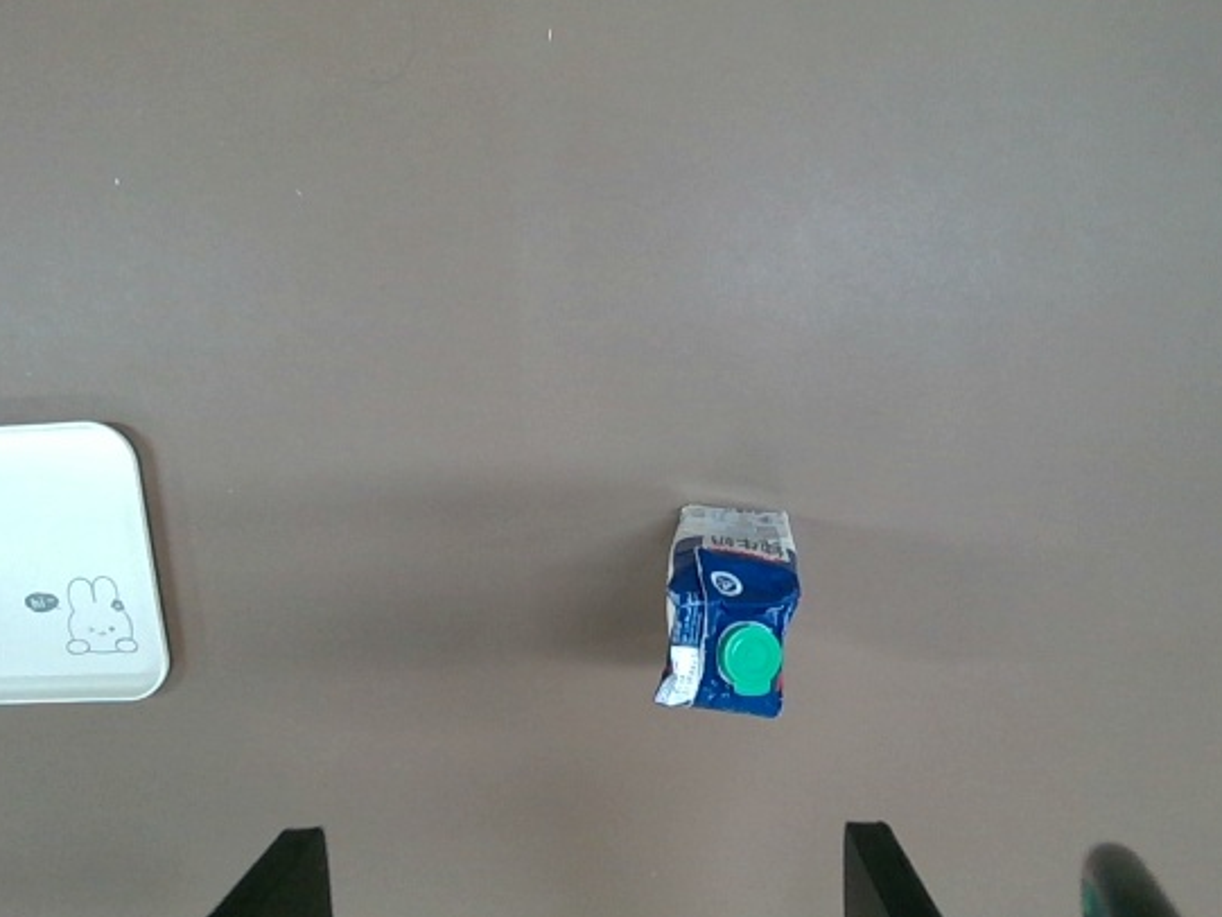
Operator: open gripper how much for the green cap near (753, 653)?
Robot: roughly 32 millimeters
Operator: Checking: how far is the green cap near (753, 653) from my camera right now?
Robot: roughly 443 millimeters
